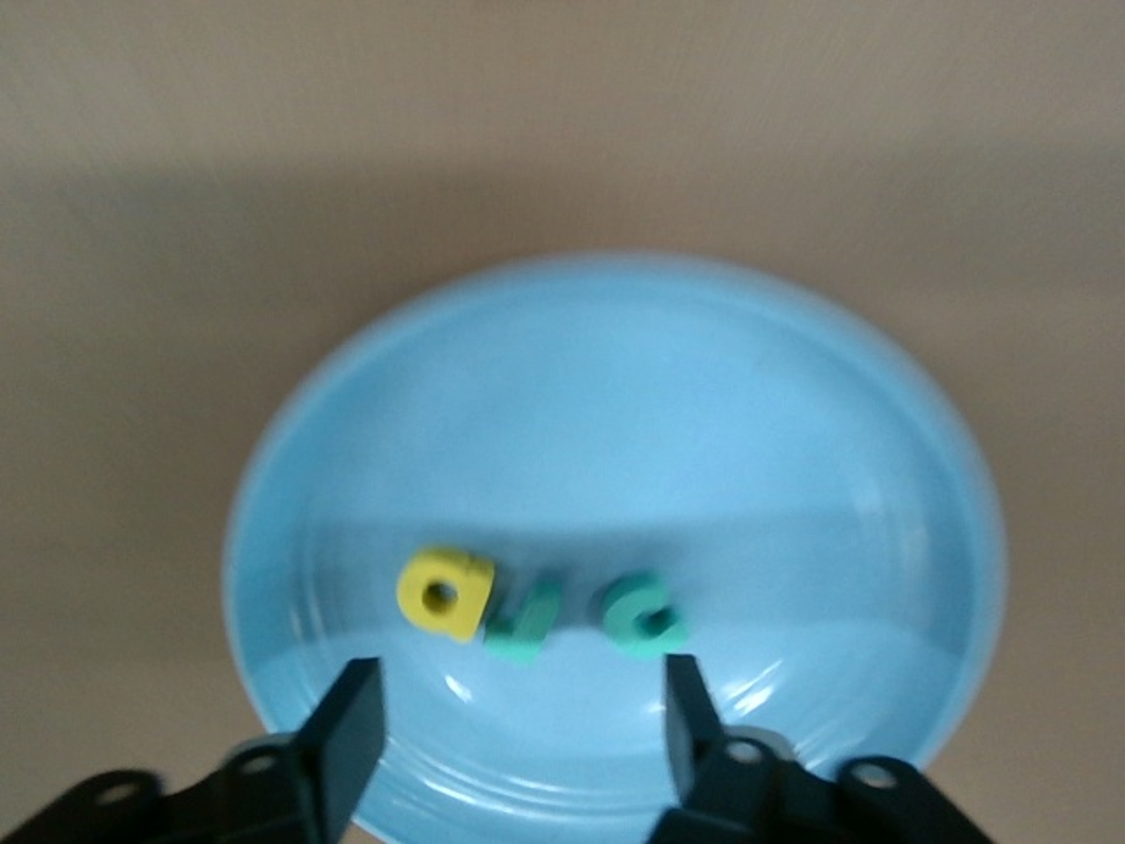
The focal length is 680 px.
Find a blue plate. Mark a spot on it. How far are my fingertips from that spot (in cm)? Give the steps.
Where the fingertips would meet: at (525, 687), depth ≈ 16.4 cm
Blue plate: at (616, 424), depth ≈ 17.7 cm
Forward = object depth - fingertip depth = 17.7 - 16.4 = 1.3 cm
Right of the fingertips ≈ 2.3 cm
Down from the fingertips ≈ -6.4 cm
Total distance = √(forward² + right² + down²) = √(1.3² + 2.3² + (-6.4)²) = 6.9 cm
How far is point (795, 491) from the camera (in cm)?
18.3
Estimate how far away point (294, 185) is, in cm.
15.9
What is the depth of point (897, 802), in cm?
9.7
